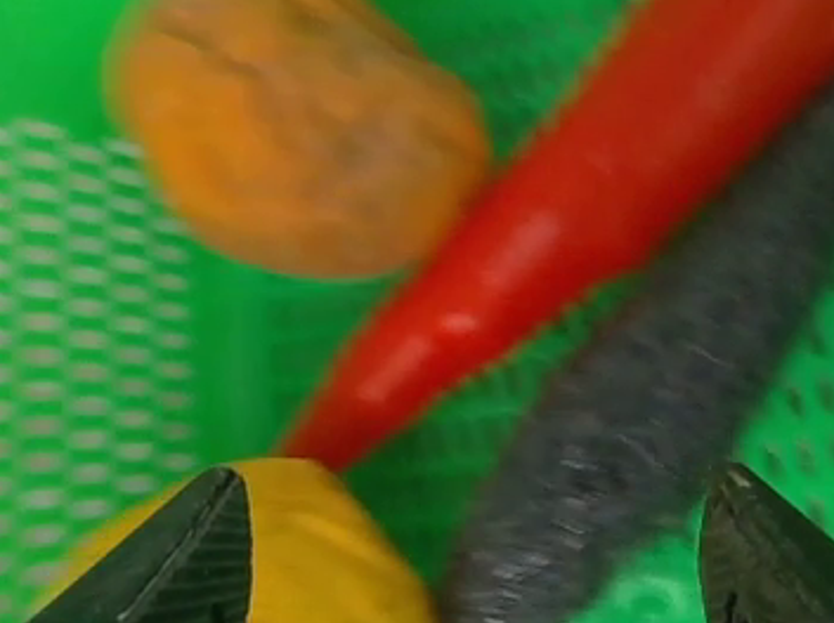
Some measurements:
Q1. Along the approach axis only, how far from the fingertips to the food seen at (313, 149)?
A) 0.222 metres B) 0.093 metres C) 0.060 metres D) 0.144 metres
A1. B)

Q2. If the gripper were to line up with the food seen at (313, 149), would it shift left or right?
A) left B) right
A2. A)

